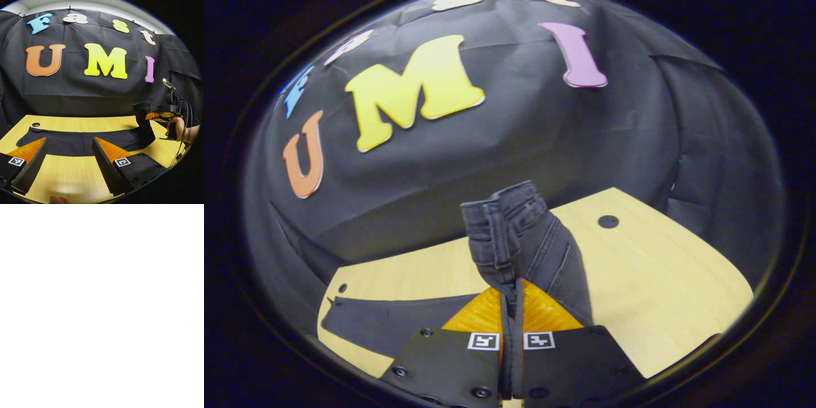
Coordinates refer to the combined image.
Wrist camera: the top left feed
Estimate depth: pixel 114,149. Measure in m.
0.106 m
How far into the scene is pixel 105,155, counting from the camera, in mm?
91 mm
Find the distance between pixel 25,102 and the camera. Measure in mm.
471 mm
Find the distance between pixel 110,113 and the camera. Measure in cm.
71.8 cm
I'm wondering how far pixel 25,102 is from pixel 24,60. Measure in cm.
35.6 cm
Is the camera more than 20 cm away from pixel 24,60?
Yes
